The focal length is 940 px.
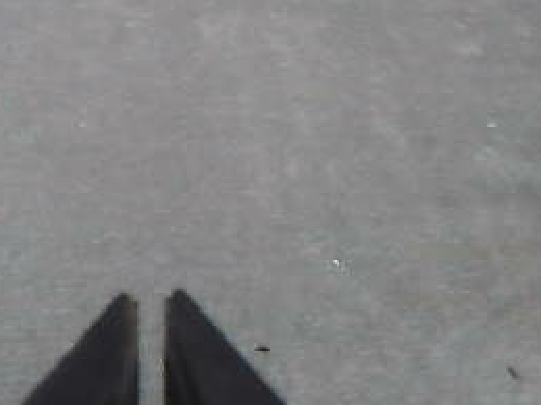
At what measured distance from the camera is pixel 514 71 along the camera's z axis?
43.5 centimetres

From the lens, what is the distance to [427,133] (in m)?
0.39

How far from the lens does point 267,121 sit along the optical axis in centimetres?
37.5

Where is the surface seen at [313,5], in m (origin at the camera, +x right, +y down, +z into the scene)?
(0.021, -0.097, 0.462)

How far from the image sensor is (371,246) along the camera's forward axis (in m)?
0.33

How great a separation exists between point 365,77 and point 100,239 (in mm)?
157

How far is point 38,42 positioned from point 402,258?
0.599 feet

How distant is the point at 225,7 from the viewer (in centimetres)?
44.7

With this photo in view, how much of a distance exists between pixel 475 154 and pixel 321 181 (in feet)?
0.22

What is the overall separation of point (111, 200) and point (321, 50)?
146mm

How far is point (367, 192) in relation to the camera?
349 mm

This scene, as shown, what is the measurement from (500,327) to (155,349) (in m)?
0.11

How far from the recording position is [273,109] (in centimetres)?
38.3

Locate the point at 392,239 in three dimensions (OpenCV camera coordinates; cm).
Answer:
(4.1, 1.2, 33.0)

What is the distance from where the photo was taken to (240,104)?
0.38 metres

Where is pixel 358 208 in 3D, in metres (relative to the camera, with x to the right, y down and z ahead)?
(0.031, 0.002, 0.341)

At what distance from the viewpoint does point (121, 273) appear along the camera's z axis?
297mm

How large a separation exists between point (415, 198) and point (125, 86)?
0.402ft
